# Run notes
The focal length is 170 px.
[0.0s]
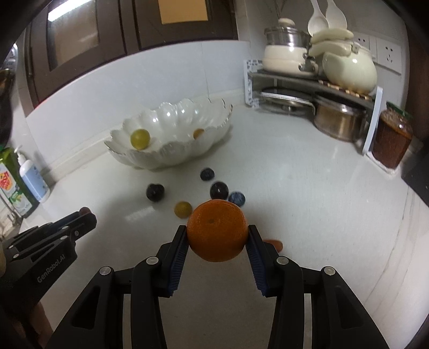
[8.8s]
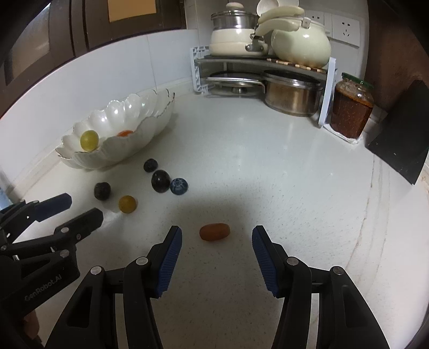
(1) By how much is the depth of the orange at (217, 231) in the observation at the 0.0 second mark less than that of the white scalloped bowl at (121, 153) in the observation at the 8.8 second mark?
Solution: 12 cm.
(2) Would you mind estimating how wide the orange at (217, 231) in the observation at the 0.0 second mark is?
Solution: Around 4 cm.
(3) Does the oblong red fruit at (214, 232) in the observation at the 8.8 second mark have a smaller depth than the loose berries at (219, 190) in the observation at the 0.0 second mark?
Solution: Yes.
